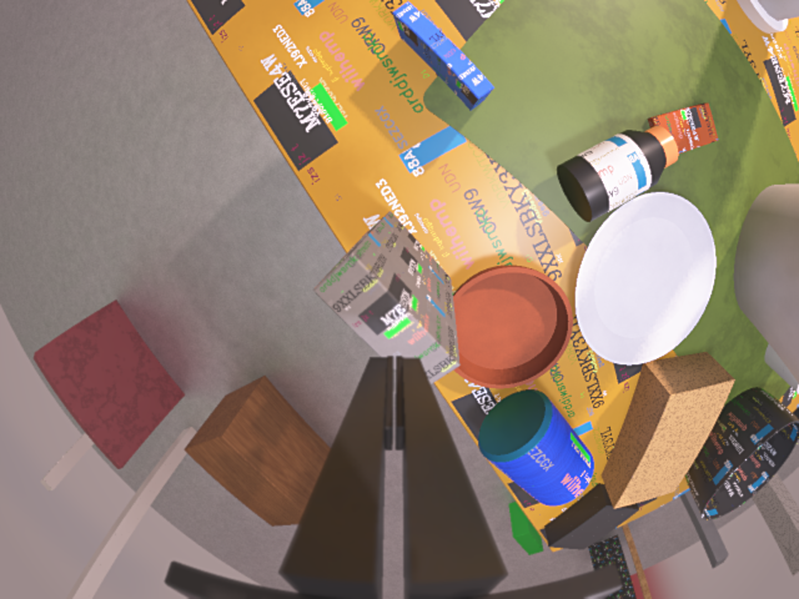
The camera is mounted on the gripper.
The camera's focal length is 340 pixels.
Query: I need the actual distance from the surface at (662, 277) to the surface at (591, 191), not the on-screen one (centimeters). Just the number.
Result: 13.1
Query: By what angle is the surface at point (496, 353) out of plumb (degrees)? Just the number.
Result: 90
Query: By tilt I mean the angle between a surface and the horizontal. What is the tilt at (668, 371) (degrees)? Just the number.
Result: 90
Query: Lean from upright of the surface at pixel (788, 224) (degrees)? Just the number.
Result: 10
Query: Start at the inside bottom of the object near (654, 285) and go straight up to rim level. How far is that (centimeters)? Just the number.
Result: 1.1
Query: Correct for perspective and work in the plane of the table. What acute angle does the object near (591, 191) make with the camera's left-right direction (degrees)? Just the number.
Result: 33
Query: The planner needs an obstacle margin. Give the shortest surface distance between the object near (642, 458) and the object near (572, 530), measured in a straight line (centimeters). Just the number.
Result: 1.9
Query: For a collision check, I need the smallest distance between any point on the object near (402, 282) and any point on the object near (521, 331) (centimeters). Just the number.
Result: 0.5
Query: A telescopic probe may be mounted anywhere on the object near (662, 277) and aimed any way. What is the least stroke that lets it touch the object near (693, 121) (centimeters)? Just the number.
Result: 2.7
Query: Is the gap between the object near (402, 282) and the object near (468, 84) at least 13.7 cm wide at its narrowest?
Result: No
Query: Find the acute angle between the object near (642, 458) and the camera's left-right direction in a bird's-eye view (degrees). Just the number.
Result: 84
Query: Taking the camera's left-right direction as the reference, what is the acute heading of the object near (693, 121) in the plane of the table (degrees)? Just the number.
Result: 25
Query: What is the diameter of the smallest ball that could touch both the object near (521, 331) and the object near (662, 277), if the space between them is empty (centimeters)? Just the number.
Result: 0.6
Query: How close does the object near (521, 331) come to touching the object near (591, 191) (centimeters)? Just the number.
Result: 4.8
